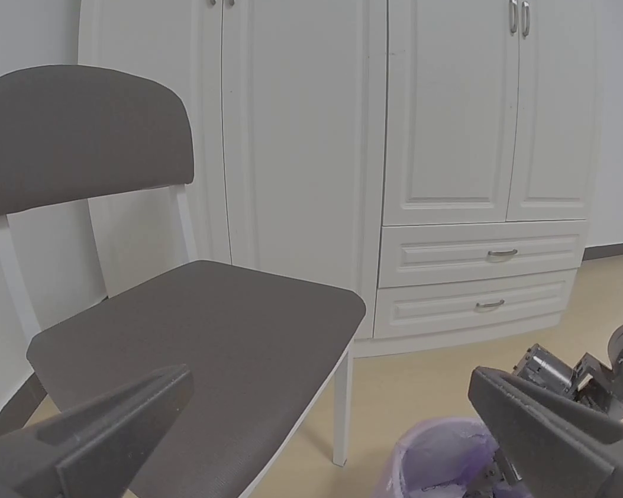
In this picture, how far from the camera is the spot at pixel (580, 128) (inches)? Format: JSON
Answer: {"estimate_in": 28.5}
Need depth of the spot at pixel (327, 42) from the camera. Answer in inches. Format: JSON
Answer: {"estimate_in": 24.6}
depth of the spot at pixel (287, 32)
Answer in inches. Format: JSON
Answer: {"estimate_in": 24.1}
Kindly provide the distance between the spot at pixel (331, 60) and the spot at pixel (422, 375). Answer in inches. Format: JSON
Answer: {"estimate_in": 35.8}
Estimate the distance that separates the spot at pixel (492, 191) and the spot at pixel (287, 32). Answer in inches. Format: JSON
Answer: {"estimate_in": 27.5}
If I'm looking through this camera, how far away is the spot at pixel (529, 49) (inches)? Format: JSON
Answer: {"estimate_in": 25.0}
Give me the depth of the spot at pixel (422, 375). Answer in inches. Format: JSON
Answer: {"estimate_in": 34.2}
